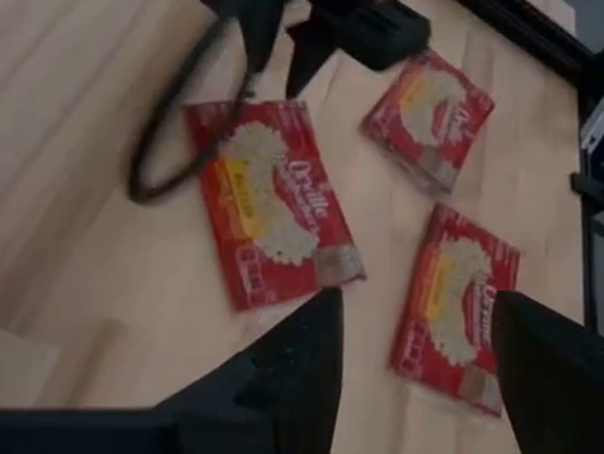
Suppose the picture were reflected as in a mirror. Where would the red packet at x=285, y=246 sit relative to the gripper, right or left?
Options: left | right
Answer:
right
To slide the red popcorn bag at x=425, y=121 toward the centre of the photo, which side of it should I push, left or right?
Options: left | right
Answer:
right
